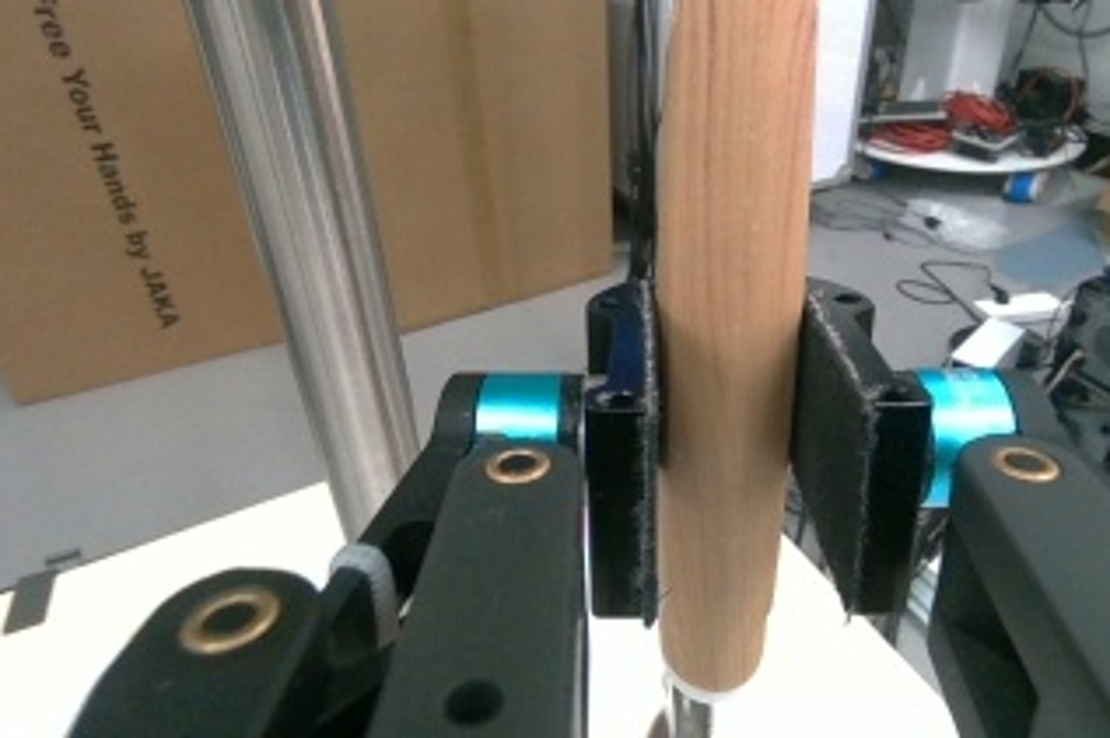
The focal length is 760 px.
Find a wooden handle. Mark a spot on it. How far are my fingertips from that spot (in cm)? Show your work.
Where the fingertips would meet: at (704, 361), depth: about 11.2 cm
Wooden handle: at (740, 75), depth: about 8.5 cm
Forward = object depth - fingertip depth = 8.5 - 11.2 = -2.7 cm
Right of the fingertips: about 0.2 cm
Down from the fingertips: about -3.4 cm
Straight-line distance = sqrt(forward^2 + right^2 + down^2) = sqrt((-2.7)^2 + 0.2^2 + (-3.4)^2) = 4.3 cm
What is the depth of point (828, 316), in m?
0.09
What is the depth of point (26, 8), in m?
1.29
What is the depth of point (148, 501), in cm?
139.4
